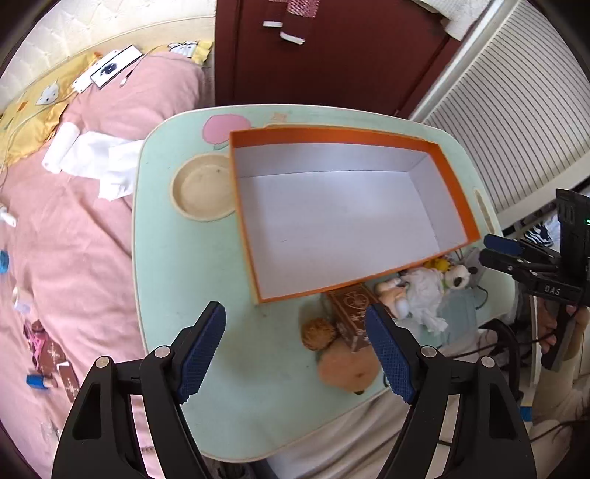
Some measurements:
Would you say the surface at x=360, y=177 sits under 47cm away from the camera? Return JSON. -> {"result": true}
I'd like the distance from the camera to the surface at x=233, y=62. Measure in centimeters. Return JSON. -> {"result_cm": 52.8}
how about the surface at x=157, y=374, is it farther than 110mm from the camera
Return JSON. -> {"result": false}
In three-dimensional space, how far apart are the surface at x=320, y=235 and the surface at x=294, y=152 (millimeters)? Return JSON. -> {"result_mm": 83}
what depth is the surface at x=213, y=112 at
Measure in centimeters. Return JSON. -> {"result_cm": 23.4}
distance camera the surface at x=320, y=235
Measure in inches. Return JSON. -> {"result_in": 8.5}
